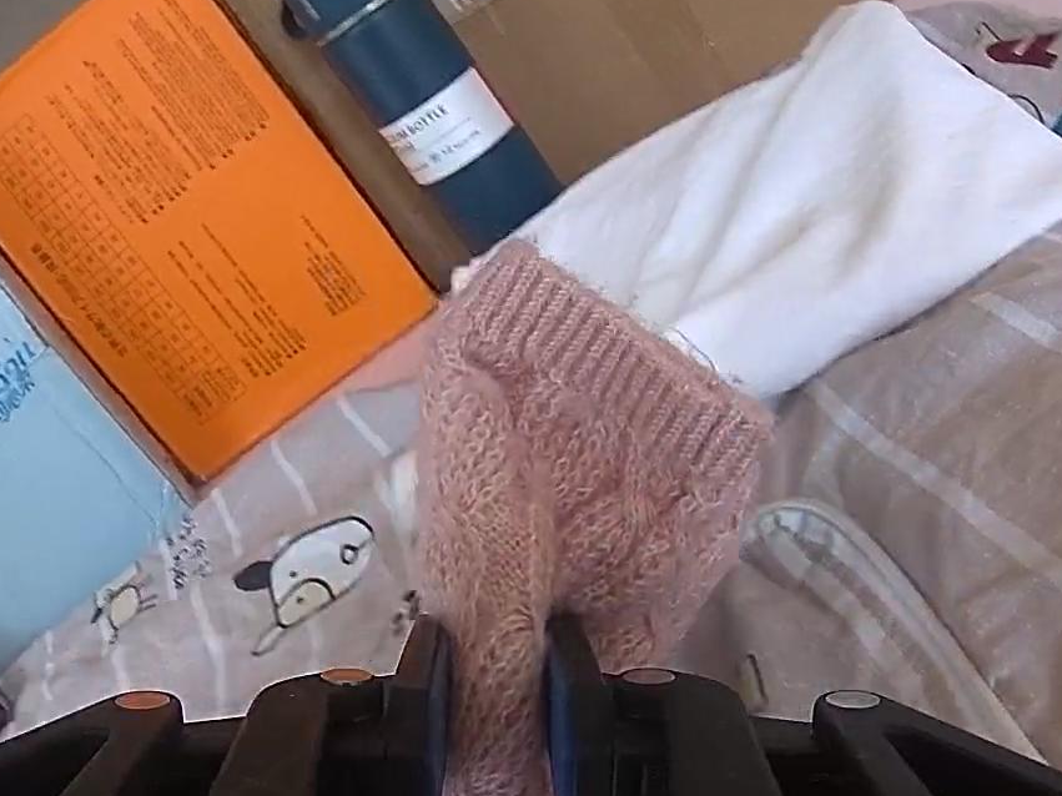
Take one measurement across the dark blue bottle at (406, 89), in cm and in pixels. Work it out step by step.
Actual span ≈ 6.0 cm
Endpoints: (372, 116), (463, 45)
Apparent span = √((463 - 372)² + (116 - 45)²) = 115 px
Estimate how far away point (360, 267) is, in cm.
55.3
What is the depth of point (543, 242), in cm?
41.0
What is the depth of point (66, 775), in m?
0.075
